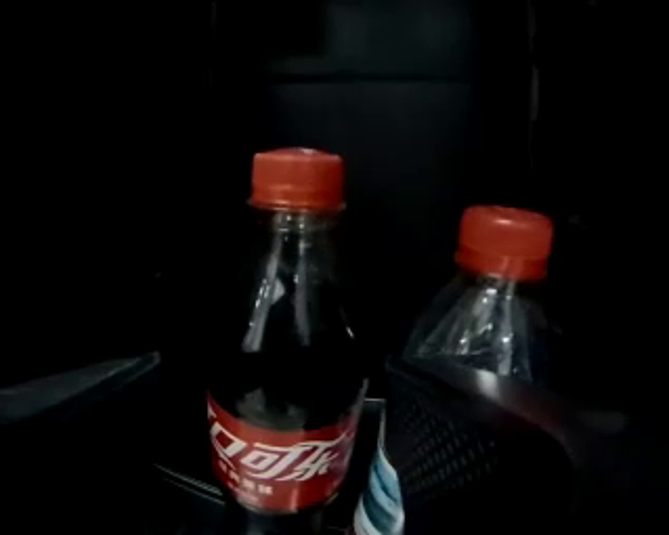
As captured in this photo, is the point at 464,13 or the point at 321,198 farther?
the point at 464,13

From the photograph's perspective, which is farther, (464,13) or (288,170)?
(464,13)

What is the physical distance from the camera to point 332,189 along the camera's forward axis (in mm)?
105

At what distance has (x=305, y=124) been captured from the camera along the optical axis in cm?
25.9

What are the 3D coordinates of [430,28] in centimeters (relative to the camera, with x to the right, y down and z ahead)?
(8.7, -18.8, 21.3)

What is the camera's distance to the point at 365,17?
21.7 cm

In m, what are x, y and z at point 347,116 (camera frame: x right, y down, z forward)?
(0.014, -0.127, 0.252)

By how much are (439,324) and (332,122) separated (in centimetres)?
19.4

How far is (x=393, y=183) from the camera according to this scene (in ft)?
0.873

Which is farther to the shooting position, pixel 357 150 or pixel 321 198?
pixel 357 150

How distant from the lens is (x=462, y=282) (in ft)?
0.413

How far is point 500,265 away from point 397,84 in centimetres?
19.3

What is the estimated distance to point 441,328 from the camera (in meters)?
0.136

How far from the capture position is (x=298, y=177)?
3.97 inches

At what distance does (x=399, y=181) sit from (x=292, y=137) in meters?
0.102

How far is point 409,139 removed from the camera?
0.824 ft

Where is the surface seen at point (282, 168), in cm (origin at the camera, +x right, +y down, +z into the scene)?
(-1.6, -3.1, 9.6)

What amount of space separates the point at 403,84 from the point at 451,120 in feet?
0.161

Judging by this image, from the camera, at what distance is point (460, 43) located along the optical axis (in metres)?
0.215

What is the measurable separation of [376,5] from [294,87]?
100 millimetres
